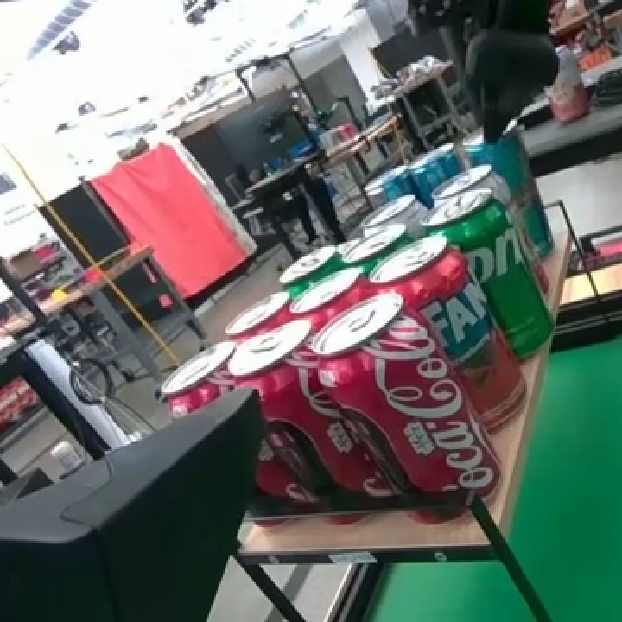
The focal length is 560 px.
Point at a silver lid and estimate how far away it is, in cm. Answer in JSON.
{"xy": [270, 346], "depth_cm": 32.0}
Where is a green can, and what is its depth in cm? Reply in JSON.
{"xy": [469, 218], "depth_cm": 37.5}
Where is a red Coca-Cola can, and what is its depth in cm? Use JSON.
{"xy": [393, 380], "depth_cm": 27.1}
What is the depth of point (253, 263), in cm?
560.7
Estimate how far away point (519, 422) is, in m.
0.36
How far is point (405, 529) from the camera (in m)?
0.32
